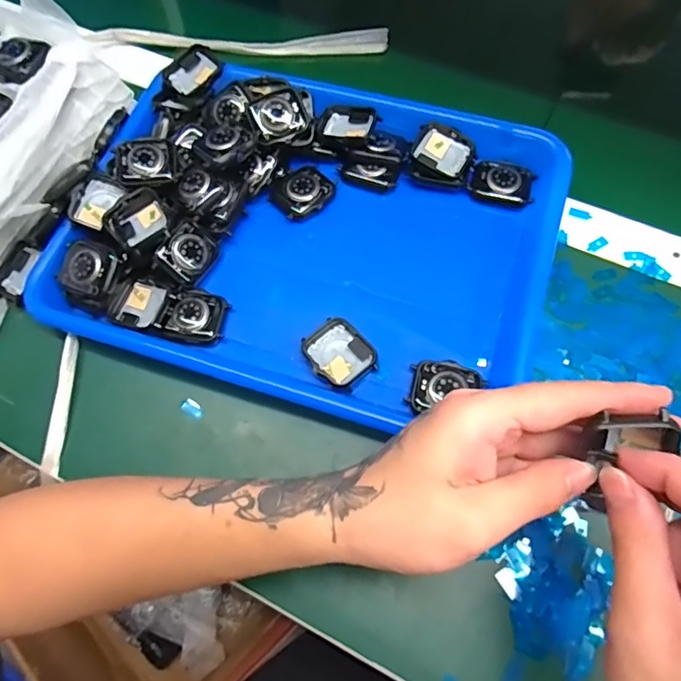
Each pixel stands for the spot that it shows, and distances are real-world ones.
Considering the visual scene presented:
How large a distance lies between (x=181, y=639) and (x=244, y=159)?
32.83 inches

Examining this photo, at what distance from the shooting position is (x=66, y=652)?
804 mm

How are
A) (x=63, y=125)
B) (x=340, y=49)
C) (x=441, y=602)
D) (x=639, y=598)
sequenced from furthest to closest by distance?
(x=340, y=49), (x=63, y=125), (x=441, y=602), (x=639, y=598)

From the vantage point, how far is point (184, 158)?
376mm

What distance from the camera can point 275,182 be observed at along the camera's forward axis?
1.273 feet

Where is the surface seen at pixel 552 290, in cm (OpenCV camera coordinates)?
(14.8, -3.5, 35.8)

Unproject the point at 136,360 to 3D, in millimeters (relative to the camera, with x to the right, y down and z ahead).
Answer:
(-138, 13, 348)

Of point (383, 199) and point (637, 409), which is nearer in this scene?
point (637, 409)

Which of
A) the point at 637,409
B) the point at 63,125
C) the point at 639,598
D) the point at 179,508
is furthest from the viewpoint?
the point at 63,125

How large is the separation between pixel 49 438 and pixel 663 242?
0.443 meters

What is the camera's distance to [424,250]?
1.239ft

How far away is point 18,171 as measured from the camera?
0.350 m

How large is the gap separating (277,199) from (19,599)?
0.955 ft

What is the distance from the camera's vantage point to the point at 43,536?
0.839 ft

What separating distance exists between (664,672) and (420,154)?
33.1cm

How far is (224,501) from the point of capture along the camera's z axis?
24.4cm

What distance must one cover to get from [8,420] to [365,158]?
308 mm

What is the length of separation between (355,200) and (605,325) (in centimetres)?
19.8

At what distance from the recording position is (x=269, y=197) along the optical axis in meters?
0.387

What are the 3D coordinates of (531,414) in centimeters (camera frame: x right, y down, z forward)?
(7.8, 3.0, 20.8)

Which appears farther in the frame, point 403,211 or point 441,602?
point 403,211

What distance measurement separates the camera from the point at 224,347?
1.145ft

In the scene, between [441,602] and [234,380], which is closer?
[441,602]
